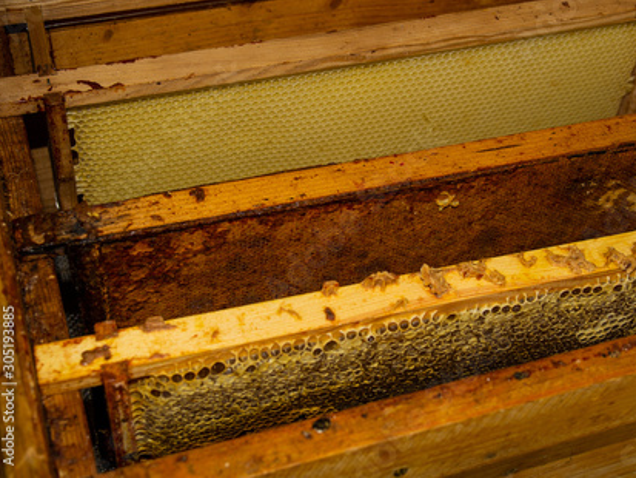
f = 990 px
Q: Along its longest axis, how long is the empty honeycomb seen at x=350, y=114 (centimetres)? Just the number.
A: 39
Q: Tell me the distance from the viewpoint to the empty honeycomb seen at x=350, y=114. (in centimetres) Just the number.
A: 69
